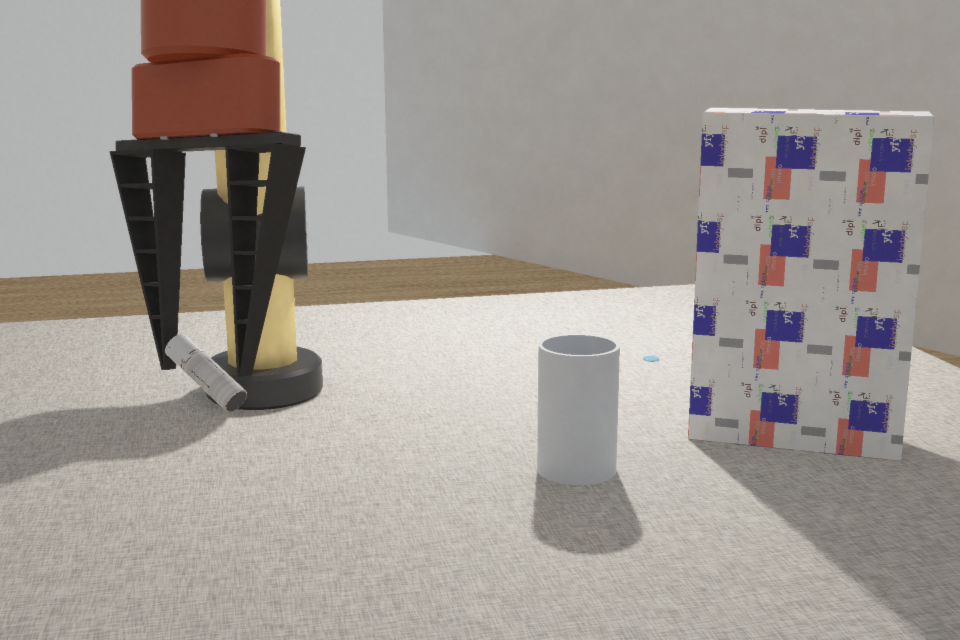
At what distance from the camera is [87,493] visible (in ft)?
2.973

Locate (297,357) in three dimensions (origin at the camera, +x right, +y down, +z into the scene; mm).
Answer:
(-187, 38, 1155)

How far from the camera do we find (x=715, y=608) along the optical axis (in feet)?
2.374

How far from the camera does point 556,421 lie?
912mm

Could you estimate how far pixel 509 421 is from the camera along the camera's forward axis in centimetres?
106.8

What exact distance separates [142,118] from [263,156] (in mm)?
482

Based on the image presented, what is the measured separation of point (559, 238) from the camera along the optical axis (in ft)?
17.325

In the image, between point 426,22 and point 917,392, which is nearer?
point 917,392

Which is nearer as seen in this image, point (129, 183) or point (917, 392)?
point (129, 183)

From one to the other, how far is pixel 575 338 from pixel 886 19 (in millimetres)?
3386

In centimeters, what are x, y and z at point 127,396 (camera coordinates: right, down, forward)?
(-35.9, 7.8, 114.5)

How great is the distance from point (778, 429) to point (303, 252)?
0.471 meters

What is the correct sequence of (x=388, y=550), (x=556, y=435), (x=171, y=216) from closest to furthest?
(x=171, y=216)
(x=388, y=550)
(x=556, y=435)

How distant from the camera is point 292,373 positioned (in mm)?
1106

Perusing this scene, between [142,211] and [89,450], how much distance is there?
0.461 m

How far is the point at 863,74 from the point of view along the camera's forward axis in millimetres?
3985

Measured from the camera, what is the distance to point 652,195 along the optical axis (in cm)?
481.0
